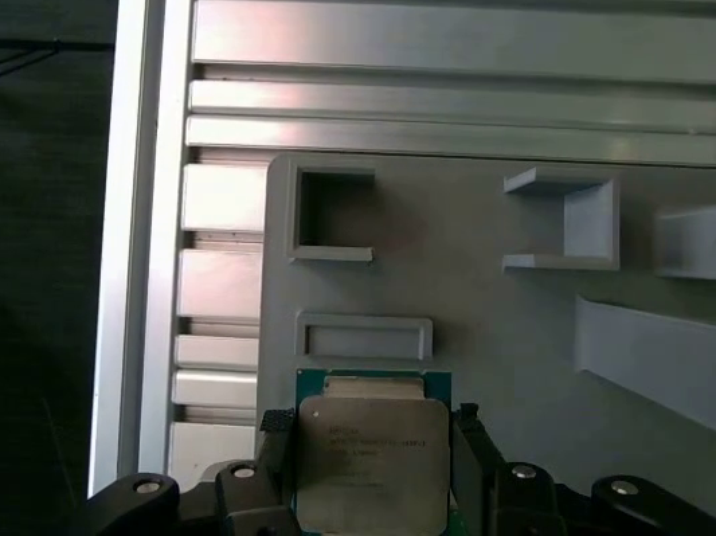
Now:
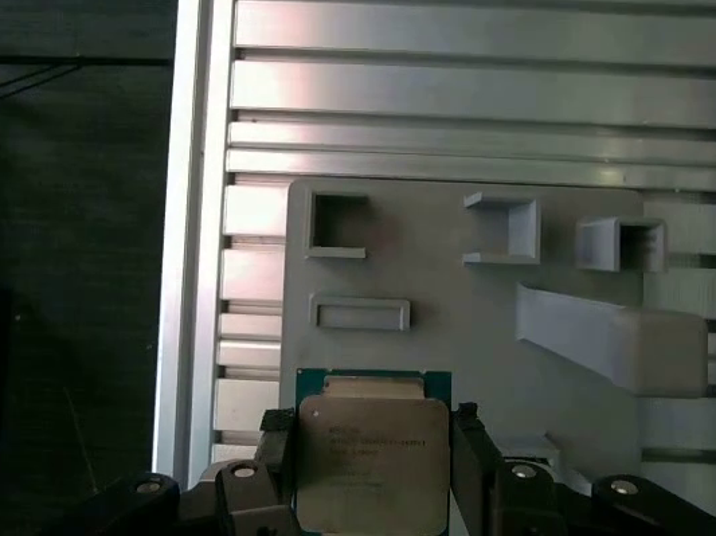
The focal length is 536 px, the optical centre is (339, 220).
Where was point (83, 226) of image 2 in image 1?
[64, 224]
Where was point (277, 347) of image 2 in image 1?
[252, 380]
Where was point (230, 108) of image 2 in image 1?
[191, 62]
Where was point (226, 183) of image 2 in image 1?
[186, 161]
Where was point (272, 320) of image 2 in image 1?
[246, 344]
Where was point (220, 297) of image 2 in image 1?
[178, 313]
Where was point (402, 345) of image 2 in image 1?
hidden
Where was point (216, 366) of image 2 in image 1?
[172, 404]
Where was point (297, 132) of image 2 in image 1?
[280, 93]
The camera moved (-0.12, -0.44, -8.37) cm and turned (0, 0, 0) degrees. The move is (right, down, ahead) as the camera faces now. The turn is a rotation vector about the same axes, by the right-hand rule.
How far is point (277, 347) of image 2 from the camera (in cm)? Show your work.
Match in image 1: (252, 380)
Lens distortion: small
Without the rotation = (252, 380) rotated by (0, 0, 0) degrees = (252, 380)
Disparity in y = 380 − 347 = 33 px
Pixels from centre = 380 − 220 = 160 px
Depth = (focal length × move down − pixels from centre × move ahead) ÷ disparity = (536 × (-0.44) − 160 × (-8.37)) ÷ 33 = (-235.84 − (-1339.2)) ÷ 33 = 1103.36 ÷ 33 = 33.4 cm
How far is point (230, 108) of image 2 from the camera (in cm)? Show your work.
Match in image 1: (191, 62)
Lens distortion: small
Without the rotation = (191, 62) rotated by (0, 0, 0) degrees = (191, 62)
Disparity in y = 62 − 108 = -46 px
Pixels from centre = 62 − 220 = -158 px
Depth = (focal length × move down − pixels from centre × move ahead) ÷ disparity = (536 × (-0.44) − (-158) × (-8.37)) ÷ (-46) = (-235.84 − 1322.46) ÷ (-46) = -1558.3 ÷ (-46) = 33.9 cm
